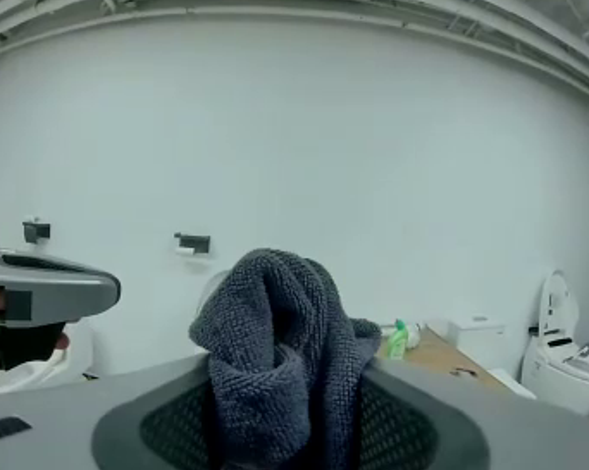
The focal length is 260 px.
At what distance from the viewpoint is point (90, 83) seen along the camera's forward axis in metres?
1.233

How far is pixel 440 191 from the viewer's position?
1379 mm

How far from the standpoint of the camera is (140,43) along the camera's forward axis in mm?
1236

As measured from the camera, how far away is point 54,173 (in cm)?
125.5

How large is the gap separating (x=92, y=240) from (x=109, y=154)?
0.513m

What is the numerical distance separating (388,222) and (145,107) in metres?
1.522

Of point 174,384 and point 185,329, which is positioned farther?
point 185,329

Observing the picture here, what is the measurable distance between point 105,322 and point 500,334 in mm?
2322

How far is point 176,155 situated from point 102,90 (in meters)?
0.705

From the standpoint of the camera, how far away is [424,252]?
1390 mm

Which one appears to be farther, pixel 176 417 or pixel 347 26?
pixel 347 26

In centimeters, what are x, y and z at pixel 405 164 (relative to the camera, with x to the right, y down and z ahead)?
(62.4, -39.3, 136.2)

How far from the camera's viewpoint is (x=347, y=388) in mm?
88

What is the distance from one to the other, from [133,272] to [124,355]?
53.8 cm

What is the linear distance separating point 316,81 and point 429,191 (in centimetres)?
89.6

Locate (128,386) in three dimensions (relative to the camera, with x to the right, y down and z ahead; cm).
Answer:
(-5.2, 4.8, 6.7)

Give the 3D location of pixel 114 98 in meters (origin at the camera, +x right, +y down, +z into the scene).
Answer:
(-1.078, -0.806, 1.255)

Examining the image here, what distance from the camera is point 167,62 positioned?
126.0 cm

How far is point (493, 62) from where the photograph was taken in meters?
1.358

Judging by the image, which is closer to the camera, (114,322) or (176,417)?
(176,417)

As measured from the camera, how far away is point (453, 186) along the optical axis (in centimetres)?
138.1
